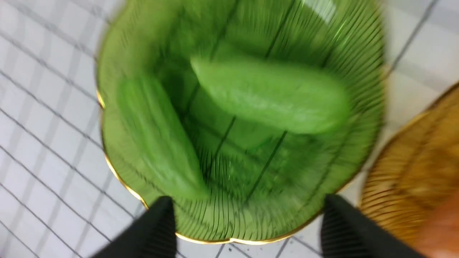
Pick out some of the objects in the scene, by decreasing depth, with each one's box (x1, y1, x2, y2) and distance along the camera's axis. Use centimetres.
green glass bowl: [97, 0, 384, 244], 29.5 cm
green cucumber piece: [117, 75, 208, 199], 28.2 cm
green cucumber piece: [190, 51, 351, 134], 23.8 cm

